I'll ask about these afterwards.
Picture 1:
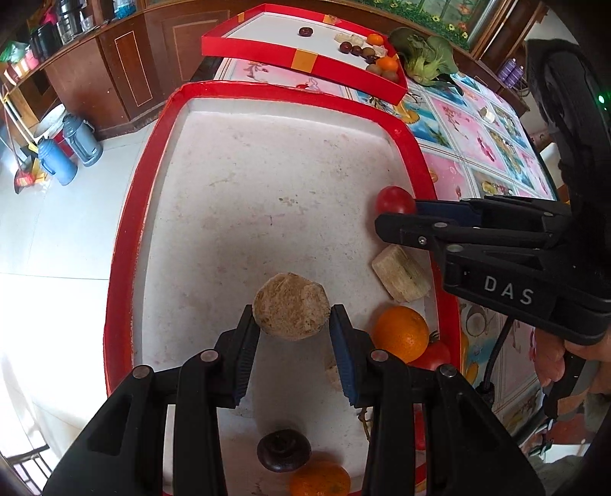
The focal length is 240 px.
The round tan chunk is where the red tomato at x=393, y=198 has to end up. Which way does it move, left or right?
left
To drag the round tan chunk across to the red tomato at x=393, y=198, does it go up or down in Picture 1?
up
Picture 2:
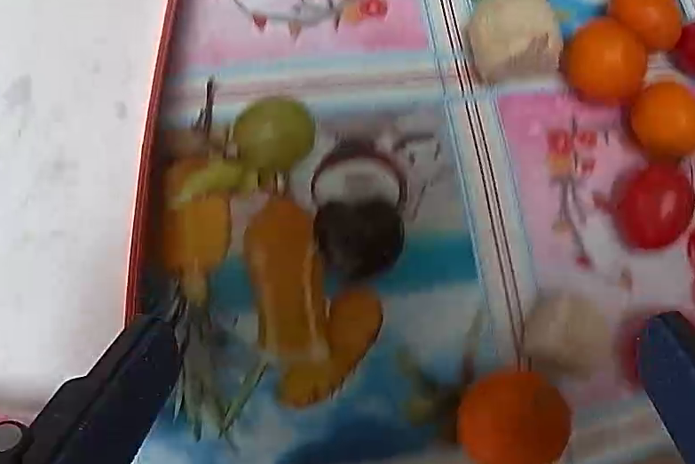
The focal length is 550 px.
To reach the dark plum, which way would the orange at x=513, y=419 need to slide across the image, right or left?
left
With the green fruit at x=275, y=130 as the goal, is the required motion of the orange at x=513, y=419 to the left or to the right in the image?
left
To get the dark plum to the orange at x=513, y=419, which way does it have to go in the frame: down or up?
down
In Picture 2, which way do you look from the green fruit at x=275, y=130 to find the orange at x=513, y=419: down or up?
down
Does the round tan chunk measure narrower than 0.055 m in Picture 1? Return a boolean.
true
